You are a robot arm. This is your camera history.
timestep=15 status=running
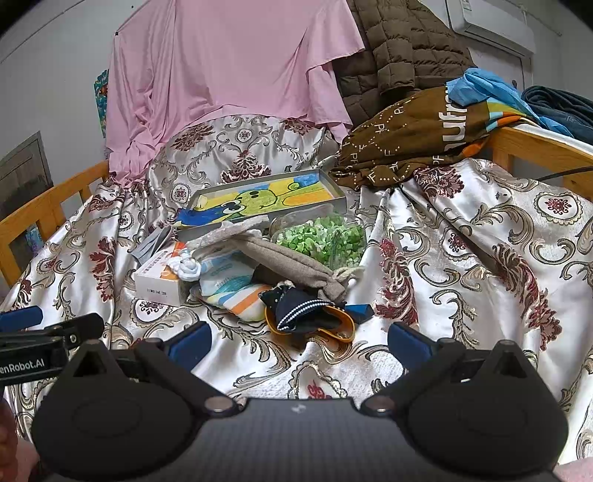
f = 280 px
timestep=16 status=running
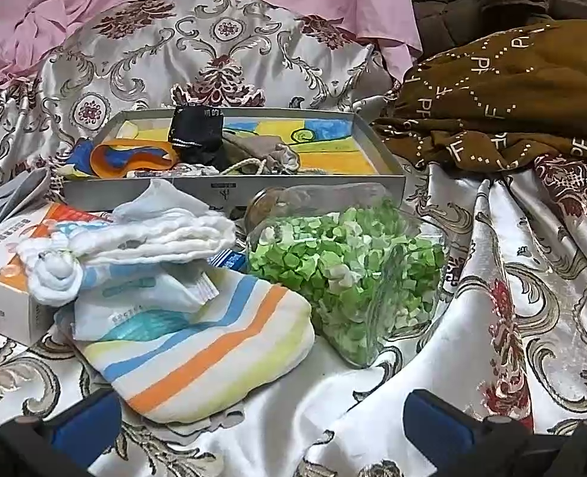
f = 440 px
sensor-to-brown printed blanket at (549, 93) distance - 44.4 cm.
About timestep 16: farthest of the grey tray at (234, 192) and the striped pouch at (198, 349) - The grey tray.
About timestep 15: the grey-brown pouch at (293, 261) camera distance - 29.8 cm.
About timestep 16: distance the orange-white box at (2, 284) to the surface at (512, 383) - 32.1 cm.
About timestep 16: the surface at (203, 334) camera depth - 24.0 cm.
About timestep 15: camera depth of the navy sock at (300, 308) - 27.1 cm.
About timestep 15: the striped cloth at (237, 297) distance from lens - 32.1 cm.
